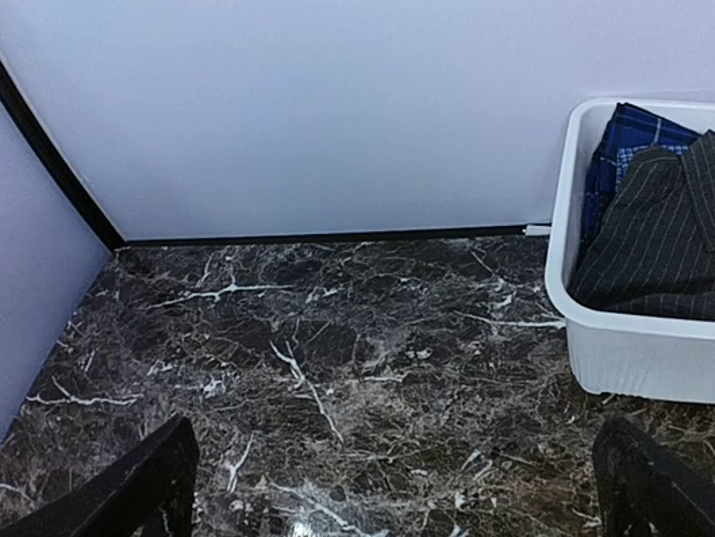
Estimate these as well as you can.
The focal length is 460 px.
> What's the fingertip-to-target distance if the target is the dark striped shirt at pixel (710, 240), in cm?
37.2cm from the fingertips.
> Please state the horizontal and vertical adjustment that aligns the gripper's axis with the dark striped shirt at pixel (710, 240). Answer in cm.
Go 27.5cm to the right and 8.1cm down.
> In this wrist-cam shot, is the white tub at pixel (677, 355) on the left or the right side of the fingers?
Right, that's it.
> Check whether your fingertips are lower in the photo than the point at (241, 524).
No.
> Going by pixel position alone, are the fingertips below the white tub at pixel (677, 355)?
Yes.
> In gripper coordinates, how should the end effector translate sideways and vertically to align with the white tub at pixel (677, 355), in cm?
You'd move 19.9cm to the right and 12.2cm down.
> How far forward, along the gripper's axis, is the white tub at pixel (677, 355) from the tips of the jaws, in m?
Approx. 0.144m.
